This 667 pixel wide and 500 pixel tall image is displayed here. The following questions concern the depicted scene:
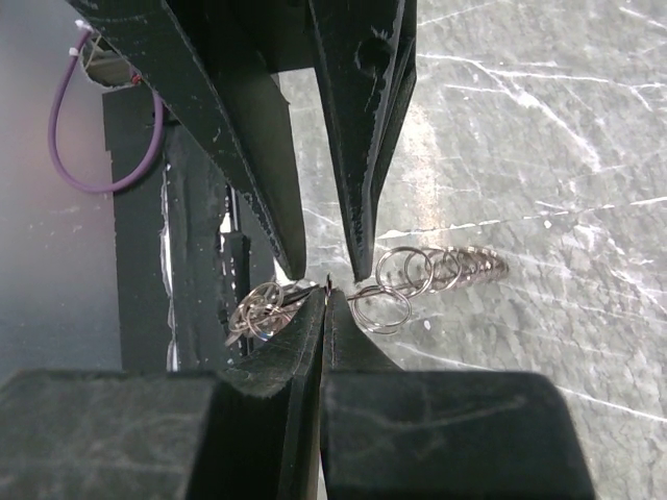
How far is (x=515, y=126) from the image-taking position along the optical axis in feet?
1.271

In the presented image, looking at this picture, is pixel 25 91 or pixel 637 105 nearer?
pixel 637 105

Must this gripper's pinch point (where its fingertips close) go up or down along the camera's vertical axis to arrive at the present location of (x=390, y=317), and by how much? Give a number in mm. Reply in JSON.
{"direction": "down", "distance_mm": 44}

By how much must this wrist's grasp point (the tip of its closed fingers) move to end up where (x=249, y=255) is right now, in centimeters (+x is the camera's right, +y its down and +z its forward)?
(-8.3, -1.1, 24.6)

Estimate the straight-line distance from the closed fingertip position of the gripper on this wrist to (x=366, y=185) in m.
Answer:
0.050

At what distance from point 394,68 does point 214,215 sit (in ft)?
1.108

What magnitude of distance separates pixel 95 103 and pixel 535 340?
0.496 meters

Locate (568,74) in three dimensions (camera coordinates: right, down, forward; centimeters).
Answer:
(21.9, -16.7, 39.0)

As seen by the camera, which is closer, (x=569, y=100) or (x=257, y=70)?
(x=257, y=70)

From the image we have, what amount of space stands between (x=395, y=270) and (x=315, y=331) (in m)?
0.280

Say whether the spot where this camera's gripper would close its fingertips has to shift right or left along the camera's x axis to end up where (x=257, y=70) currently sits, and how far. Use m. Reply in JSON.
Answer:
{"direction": "left", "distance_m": 0.022}

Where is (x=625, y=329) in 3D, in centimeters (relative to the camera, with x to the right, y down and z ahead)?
(24.6, 7.1, 35.0)

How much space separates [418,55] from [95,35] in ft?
1.150

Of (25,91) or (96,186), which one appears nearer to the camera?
(96,186)

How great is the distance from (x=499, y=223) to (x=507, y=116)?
0.346 ft

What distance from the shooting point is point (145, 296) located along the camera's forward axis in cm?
39.3

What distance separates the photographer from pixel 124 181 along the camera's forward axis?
405 millimetres

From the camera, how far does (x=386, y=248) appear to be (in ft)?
1.250

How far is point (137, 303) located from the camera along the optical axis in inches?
15.44

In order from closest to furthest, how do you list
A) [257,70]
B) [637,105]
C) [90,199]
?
[257,70] < [637,105] < [90,199]

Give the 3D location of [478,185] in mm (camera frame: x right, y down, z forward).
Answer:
(129, -58, 382)

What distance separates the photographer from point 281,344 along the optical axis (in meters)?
0.093

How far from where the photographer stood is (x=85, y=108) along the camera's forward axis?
0.432 meters

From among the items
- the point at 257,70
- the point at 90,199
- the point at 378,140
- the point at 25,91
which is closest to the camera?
the point at 378,140

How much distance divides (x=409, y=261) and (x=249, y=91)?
10.76 inches

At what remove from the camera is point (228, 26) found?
113 mm

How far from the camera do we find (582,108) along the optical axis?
0.384 m
